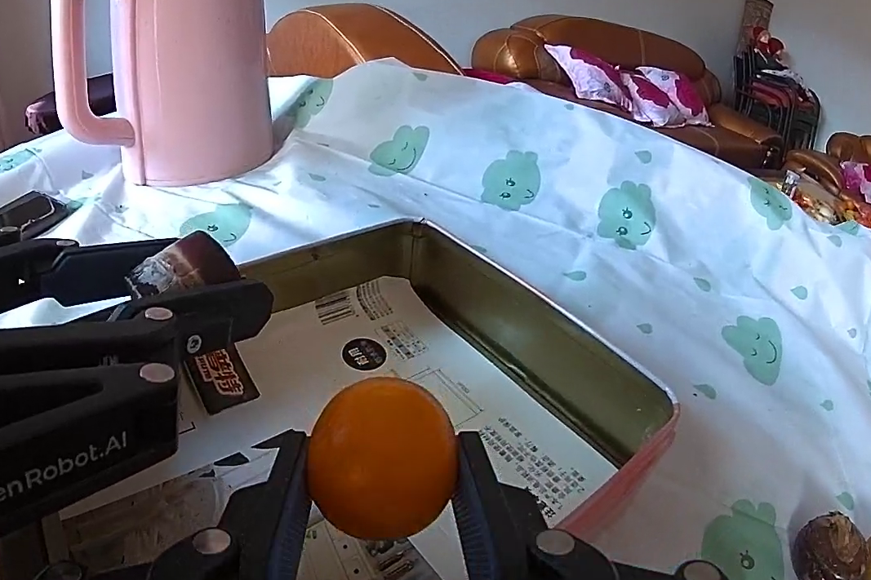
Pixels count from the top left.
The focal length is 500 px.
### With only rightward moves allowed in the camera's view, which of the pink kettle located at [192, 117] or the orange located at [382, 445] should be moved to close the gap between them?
The pink kettle.

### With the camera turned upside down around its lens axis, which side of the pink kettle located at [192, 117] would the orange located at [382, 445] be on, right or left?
Left.

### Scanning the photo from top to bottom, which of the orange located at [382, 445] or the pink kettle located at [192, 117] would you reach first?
The pink kettle.

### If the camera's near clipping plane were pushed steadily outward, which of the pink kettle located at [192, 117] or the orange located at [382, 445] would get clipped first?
The orange.

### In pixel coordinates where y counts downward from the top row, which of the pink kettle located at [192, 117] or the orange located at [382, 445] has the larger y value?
The orange.

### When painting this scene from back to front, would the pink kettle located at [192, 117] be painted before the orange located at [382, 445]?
Yes.

